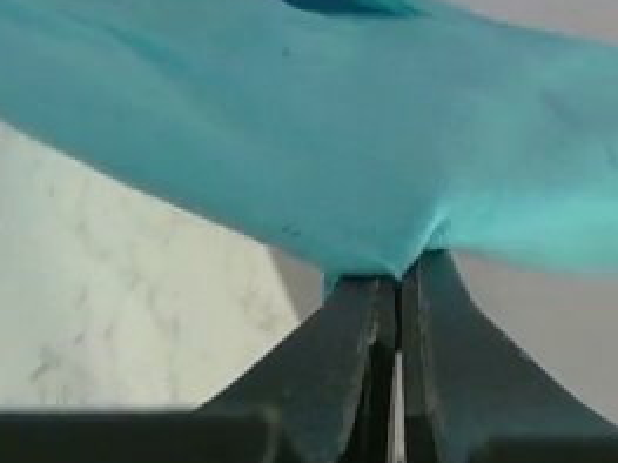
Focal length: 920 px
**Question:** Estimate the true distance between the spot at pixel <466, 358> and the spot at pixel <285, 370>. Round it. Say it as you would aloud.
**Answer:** two centimetres

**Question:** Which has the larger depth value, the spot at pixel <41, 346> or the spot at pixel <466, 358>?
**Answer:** the spot at pixel <41, 346>

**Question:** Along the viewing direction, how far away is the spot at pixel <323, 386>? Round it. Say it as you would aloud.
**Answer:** eight centimetres

